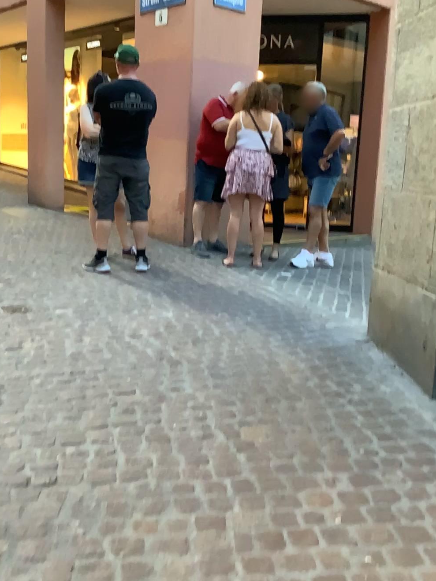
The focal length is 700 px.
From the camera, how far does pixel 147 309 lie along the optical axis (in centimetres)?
461

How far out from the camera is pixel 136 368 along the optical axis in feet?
11.6

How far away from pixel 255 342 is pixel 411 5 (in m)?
1.97

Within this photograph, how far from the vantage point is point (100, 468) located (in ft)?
8.18

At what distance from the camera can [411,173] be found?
3582 mm

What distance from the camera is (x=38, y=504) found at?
2.23 metres

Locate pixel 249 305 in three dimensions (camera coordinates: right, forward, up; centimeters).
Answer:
(21, 483, -11)

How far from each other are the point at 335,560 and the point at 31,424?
135cm

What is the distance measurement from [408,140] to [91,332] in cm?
204

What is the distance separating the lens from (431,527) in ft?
7.35

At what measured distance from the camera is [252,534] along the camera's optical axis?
2.14m

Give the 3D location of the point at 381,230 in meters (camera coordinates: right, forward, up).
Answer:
(0.91, 3.93, 0.34)

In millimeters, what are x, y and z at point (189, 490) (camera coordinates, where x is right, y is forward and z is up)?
(-95, 2378, -673)

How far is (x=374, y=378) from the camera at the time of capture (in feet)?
11.8

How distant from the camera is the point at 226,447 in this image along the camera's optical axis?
2.71 meters
